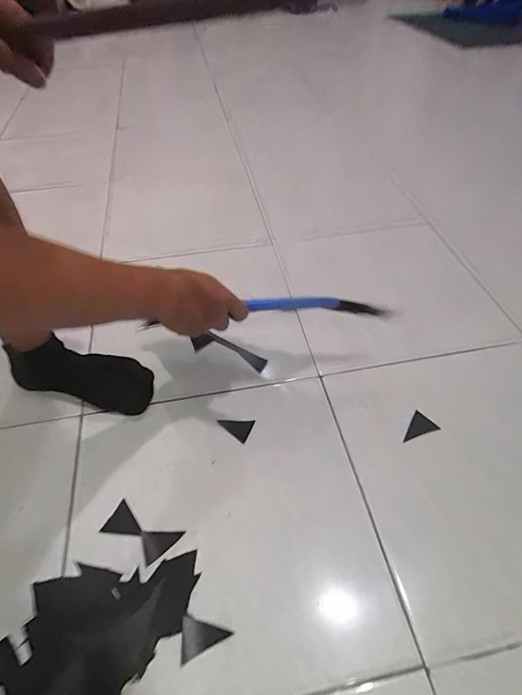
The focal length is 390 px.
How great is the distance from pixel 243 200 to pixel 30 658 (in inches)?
40.35

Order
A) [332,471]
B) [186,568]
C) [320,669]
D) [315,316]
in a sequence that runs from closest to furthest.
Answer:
1. [320,669]
2. [186,568]
3. [332,471]
4. [315,316]

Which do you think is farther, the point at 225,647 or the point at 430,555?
the point at 430,555

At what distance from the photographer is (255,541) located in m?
0.512

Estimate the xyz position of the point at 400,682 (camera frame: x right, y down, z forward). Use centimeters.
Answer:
(14.6, 35.3, 41.3)

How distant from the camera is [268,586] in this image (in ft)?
1.560

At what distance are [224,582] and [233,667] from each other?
81 millimetres

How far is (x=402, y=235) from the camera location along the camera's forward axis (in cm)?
104.3

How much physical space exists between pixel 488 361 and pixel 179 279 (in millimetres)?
563

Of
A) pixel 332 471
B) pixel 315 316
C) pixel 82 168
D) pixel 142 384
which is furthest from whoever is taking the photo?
pixel 82 168

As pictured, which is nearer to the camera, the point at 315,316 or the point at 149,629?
the point at 149,629

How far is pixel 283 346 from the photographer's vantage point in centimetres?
72.4

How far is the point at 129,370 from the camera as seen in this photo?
0.658m

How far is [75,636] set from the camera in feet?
1.464

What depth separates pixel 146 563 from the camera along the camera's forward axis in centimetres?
49.1

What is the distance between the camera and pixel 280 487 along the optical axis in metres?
0.559

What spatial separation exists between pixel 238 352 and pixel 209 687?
0.461 meters

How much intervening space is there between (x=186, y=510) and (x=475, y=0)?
279.3cm

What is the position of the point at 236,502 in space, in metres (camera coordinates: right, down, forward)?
(-0.034, 0.214, 0.542)

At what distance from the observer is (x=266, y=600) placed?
18.30 inches

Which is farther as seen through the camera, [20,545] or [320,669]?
[20,545]

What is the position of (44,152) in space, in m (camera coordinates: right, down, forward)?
(-0.782, -0.705, 1.418)

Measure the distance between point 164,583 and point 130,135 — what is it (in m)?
1.383
